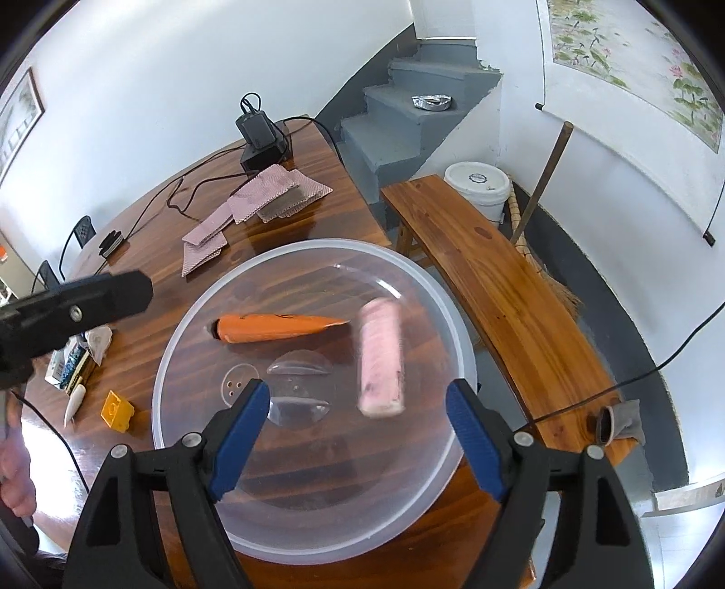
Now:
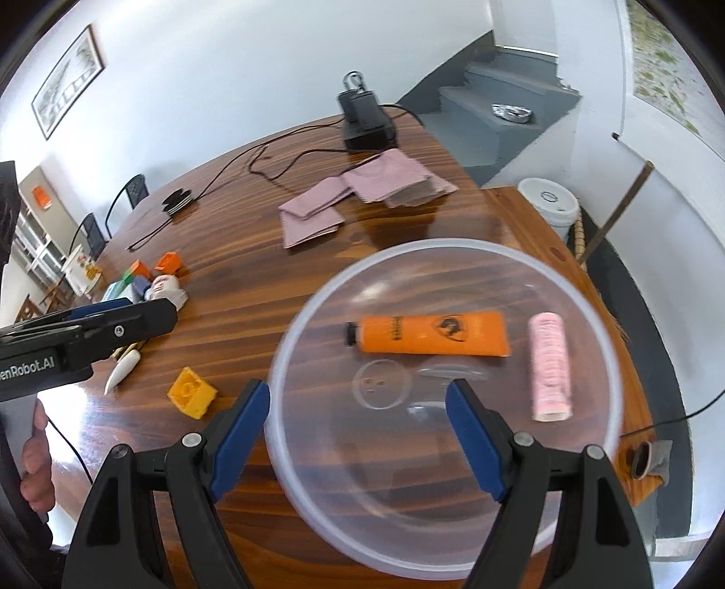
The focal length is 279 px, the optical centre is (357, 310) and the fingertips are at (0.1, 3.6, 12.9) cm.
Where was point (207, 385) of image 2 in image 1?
[126, 403]
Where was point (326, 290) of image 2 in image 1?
[193, 310]
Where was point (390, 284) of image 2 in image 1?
[253, 293]
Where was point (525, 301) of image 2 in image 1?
[375, 290]
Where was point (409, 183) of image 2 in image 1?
[274, 196]
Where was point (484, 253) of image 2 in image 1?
[333, 250]
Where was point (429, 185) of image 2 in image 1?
[299, 194]
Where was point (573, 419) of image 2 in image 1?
[414, 411]
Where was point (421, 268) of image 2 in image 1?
[281, 274]
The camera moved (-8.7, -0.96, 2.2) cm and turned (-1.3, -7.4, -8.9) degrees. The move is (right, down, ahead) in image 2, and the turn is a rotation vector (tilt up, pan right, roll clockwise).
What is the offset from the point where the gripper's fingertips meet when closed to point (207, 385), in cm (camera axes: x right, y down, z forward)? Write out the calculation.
Match in image 1: (126, 403)
Lens distortion: too large to triangulate
Depth by eye ≈ 19.5 cm
Right of the camera ≈ -12.1 cm
Down from the camera ≈ 6.0 cm
From the fingertips = (right, down, depth) - fingertips = (-12.1, 6.0, 19.5) - (0.1, 3.6, 12.9) = (-12.2, 2.4, 6.6) cm
Is that point where the fingertips would close? no
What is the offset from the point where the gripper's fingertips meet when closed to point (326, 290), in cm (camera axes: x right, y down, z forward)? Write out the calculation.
Match in image 1: (193, 310)
Lens distortion: too large to triangulate
Depth by eye ≈ 20.3 cm
Right of the camera = (x - centre x) × depth / focal length = (326 - 357) × 20.3 / 279 = -2.3 cm
Down from the camera = (y - centre y) × depth / focal length = (290 - 310) × 20.3 / 279 = -1.5 cm
From the fingertips = (right, down, depth) - fingertips = (-2.3, -1.5, 20.3) - (0.1, 3.6, 12.9) = (-2.4, -5.1, 7.4) cm
Is that point where the fingertips would close? no
